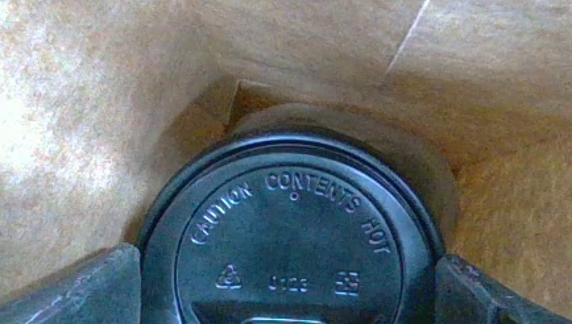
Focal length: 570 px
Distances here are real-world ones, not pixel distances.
(1) how far the point at 185,190 from the point at 365,293
Round it. Tell me briefly.
Solution: Around 2 inches.
(2) Tell me how far it is between the point at 280,167 and the point at 327,254. Round it. Tell me briefly.
Solution: Estimated: 1 inch.
(3) what depth is the point at 280,167 at
Round it. Tell me briefly.
Solution: Approximately 6 inches.
(4) 10 inches: is the point at 365,293 farther than that from the camera? Answer yes or no.
Solution: no
(5) Calculate the distance from the point at 264,227 to the point at 313,315. Round it. Tell me briefly.
Solution: About 1 inch apart.
(6) Is the gap between the camera and the point at 378,182 smaller than 2.3 inches? Answer yes or no.
Solution: no
